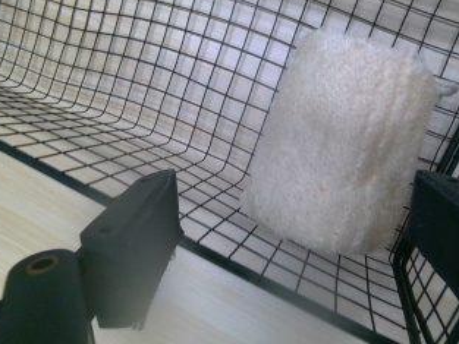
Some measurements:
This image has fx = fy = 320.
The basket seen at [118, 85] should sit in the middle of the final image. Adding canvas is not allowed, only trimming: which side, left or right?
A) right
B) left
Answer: A)
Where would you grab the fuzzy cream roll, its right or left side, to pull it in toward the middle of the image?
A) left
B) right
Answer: A)
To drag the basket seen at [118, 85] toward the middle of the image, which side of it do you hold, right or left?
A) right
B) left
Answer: A)
